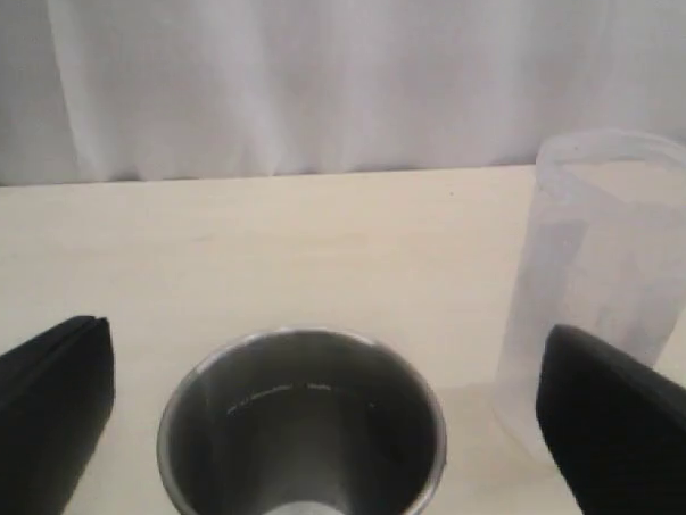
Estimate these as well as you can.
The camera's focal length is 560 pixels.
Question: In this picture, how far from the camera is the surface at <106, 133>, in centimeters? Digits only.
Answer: 54.5

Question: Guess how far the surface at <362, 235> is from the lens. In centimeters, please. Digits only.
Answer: 50.6

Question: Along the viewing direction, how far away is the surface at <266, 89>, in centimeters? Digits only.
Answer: 54.5

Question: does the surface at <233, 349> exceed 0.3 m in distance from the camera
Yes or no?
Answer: No.

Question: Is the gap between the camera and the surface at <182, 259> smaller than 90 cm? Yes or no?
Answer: Yes.

